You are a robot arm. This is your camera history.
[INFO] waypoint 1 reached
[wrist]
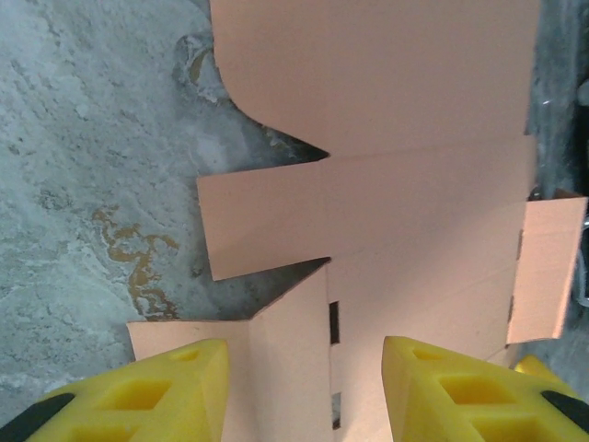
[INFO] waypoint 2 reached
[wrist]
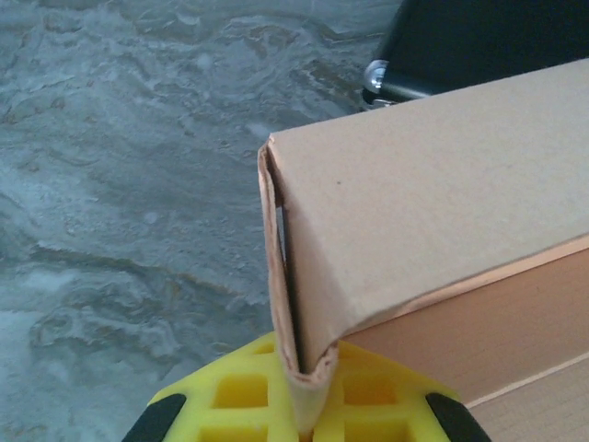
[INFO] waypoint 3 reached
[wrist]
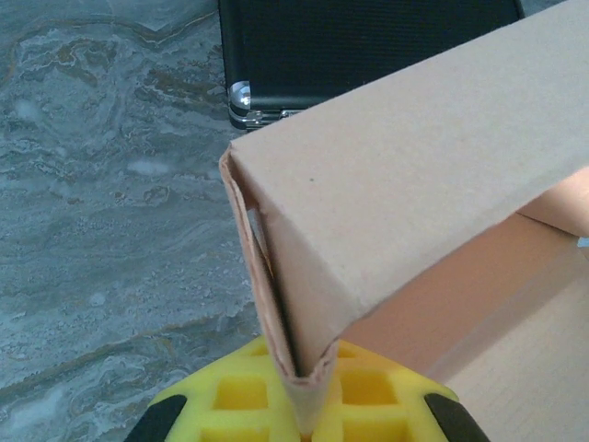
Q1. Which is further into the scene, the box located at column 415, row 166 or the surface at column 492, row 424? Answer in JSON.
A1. {"answer": "surface at column 492, row 424"}

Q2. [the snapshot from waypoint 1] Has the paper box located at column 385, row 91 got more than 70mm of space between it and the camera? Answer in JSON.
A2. {"answer": true}

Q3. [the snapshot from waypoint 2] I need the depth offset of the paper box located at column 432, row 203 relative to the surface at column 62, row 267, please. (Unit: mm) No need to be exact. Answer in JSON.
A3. {"answer_mm": -193}

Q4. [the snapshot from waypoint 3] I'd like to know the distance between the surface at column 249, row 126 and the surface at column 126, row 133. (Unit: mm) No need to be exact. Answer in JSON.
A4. {"answer_mm": 108}

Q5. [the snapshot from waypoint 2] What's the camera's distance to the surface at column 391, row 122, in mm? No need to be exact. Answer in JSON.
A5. {"answer_mm": 81}

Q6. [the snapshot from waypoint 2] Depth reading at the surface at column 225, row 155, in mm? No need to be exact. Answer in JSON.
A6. {"answer_mm": 296}

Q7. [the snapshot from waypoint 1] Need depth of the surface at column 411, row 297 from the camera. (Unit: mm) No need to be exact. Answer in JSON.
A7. {"answer_mm": 171}

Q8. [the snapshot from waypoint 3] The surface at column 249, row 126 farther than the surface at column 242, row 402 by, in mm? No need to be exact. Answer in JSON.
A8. {"answer_mm": 242}

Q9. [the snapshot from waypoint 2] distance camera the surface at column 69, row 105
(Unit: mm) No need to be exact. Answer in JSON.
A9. {"answer_mm": 333}

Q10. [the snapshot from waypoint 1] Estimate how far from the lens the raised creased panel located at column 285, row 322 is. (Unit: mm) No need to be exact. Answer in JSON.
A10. {"answer_mm": 128}

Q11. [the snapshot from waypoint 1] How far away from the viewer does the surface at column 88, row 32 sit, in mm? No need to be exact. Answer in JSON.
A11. {"answer_mm": 97}

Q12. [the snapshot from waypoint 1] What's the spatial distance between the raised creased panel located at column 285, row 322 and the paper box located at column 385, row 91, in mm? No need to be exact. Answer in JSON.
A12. {"answer_mm": 102}

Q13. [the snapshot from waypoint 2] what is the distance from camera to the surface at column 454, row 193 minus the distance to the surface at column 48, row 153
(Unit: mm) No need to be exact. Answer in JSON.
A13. {"answer_mm": -241}

